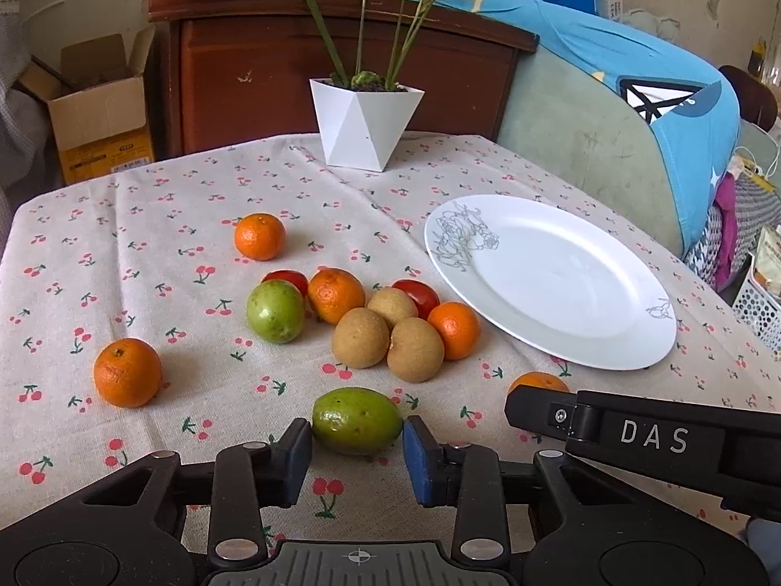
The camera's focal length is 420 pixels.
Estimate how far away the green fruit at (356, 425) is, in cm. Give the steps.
Real size ≈ 2.7 cm
Edge pixels: (356, 387), (356, 455)
Size in pixels = 455 − 387 = 68 px
Distance from the camera = focal length × real size ÷ size in pixels = 420 × 2.7 ÷ 68 = 16.7 cm
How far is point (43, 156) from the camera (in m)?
0.38
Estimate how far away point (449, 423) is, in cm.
18.8
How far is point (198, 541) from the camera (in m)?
0.13
